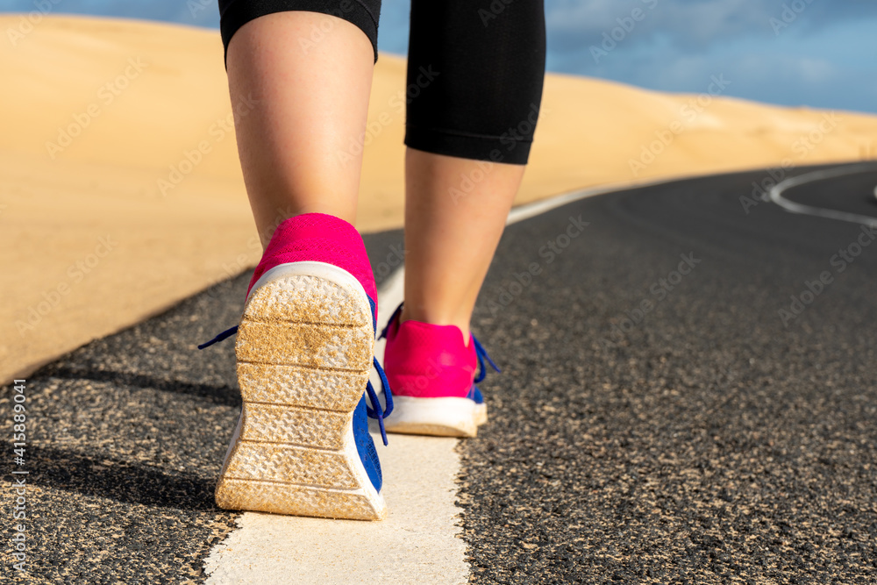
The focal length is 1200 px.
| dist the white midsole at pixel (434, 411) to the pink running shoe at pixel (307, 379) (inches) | 9 |
